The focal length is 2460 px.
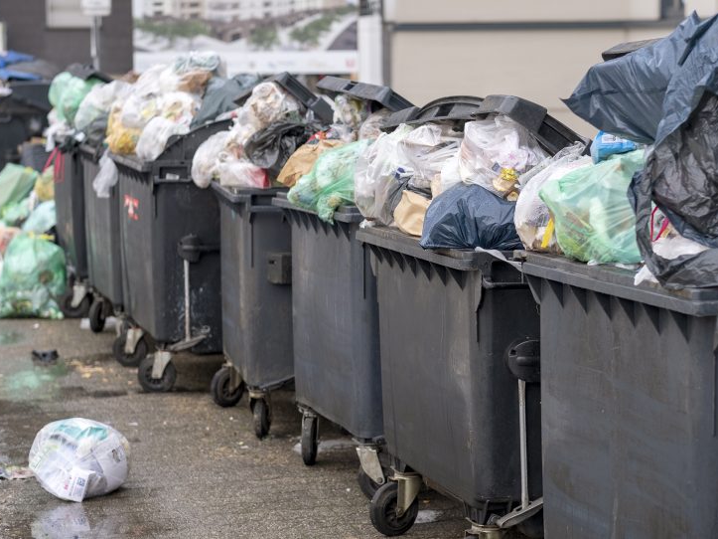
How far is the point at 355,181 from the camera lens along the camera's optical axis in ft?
32.1

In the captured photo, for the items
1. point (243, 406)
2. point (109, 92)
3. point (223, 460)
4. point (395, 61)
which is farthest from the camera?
point (395, 61)

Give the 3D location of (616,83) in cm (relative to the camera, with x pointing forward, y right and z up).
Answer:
(664, 69, 50)

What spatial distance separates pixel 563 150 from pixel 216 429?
15.8 feet

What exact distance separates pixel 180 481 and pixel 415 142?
2.30 meters

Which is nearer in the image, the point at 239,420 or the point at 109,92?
the point at 239,420

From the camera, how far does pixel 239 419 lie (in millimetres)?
12908

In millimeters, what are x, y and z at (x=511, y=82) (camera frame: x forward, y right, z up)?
(39217, 2436, 2982)

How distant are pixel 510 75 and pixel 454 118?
30.2 metres

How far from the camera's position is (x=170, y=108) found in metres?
15.0

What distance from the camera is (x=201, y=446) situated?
1193cm

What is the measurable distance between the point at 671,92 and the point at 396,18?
33.0m

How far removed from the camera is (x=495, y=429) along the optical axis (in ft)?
26.0

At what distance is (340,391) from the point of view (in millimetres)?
10276

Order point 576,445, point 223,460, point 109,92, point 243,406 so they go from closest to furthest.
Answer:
point 576,445 → point 223,460 → point 243,406 → point 109,92

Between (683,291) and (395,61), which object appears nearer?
(683,291)

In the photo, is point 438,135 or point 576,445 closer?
point 576,445

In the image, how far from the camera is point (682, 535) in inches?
241

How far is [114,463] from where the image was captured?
10.4m

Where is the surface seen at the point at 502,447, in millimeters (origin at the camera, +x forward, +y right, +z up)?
(7962, 466, -573)

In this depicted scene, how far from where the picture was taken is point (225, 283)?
13.0 metres

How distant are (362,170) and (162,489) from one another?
1826 millimetres

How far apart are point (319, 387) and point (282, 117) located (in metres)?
2.17
